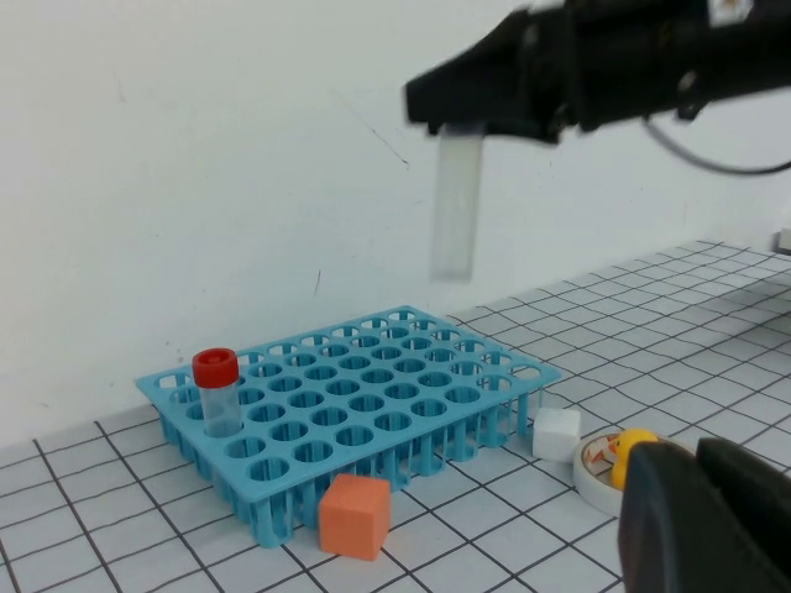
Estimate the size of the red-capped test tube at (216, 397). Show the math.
Real size ≈ 5.9 cm
Endpoints: (214, 348), (219, 436)
Apparent size = √((219 − 214)² + (436 − 348)²) = 88 px
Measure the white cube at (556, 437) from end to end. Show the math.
Real size ≈ 4.1 cm
Endpoints: (556, 409), (556, 461)
Apparent size = 461 − 409 = 52 px
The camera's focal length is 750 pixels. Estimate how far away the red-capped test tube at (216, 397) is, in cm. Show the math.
Depth = focal length × real size / apparent size = 750 × 5.9 / 88 = 50.3 cm
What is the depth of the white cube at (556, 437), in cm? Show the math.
Depth = focal length × real size / apparent size = 750 × 4.1 / 52 = 59.1 cm
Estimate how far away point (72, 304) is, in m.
0.612
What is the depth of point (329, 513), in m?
0.470
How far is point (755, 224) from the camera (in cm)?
135.6
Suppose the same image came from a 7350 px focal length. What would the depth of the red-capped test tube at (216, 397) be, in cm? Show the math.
Depth = focal length × real size / apparent size = 7350 × 5.9 / 88 = 492.8 cm
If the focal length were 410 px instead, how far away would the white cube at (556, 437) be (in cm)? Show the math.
Depth = focal length × real size / apparent size = 410 × 4.1 / 52 = 32.3 cm
